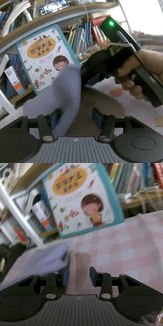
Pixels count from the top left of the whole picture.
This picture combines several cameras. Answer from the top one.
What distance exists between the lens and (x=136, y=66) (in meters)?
0.129

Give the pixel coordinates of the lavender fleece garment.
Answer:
(67,90)

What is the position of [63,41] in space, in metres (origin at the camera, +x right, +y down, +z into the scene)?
(-0.083, -0.190, 0.422)

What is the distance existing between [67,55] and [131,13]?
23.06 inches

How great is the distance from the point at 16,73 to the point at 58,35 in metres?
0.278

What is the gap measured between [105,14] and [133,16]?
0.716 feet

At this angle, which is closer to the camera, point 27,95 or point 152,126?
point 152,126

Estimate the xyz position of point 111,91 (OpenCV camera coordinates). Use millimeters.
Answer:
(81, 25, 245)

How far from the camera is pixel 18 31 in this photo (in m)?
0.324

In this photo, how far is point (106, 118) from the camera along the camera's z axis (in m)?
0.092

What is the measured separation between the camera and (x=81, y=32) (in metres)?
0.517

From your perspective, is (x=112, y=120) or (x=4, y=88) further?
(x=4, y=88)

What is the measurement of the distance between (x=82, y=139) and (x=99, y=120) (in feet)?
0.142

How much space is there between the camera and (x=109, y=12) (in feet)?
1.864

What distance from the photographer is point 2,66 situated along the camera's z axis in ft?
1.092

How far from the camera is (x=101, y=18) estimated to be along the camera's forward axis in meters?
0.553

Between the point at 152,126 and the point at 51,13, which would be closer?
the point at 152,126

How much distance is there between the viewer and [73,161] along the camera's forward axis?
3.6 centimetres
